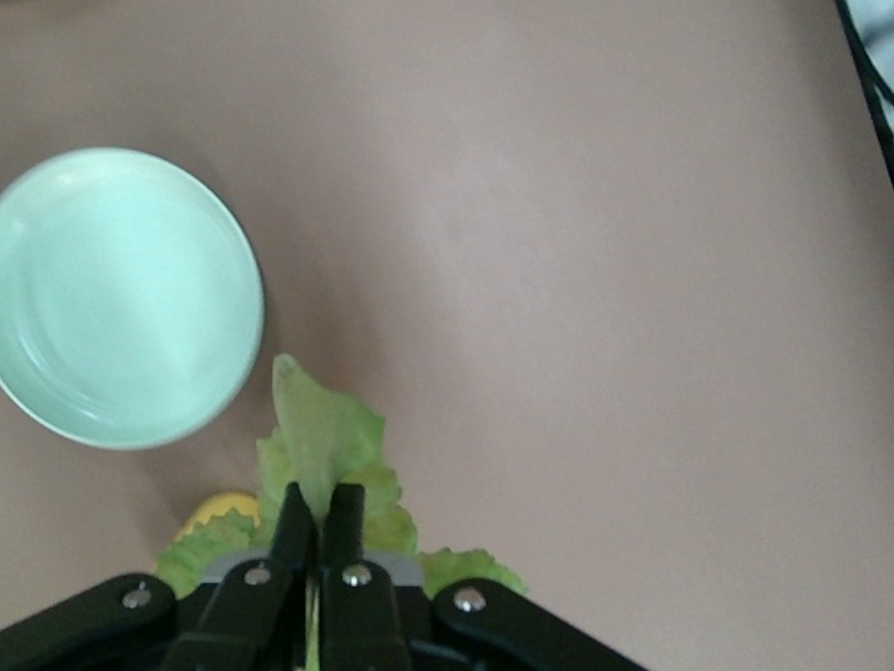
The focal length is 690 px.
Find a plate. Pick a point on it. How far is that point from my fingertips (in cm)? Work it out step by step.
Where the fingertips would meet: at (328, 527), depth ≈ 16.4 cm
Plate: at (115, 288), depth ≈ 46.4 cm
Ahead = object depth - fingertip depth = 46.4 - 16.4 = 30.0 cm
Right of the fingertips ≈ -16.5 cm
Down from the fingertips ≈ -5.3 cm
Total distance = sqrt(ahead^2 + right^2 + down^2) = sqrt(30.0^2 + (-16.5)^2 + (-5.3)^2) = 34.6 cm
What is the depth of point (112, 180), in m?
0.448
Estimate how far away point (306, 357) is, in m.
0.471
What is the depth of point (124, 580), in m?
0.113
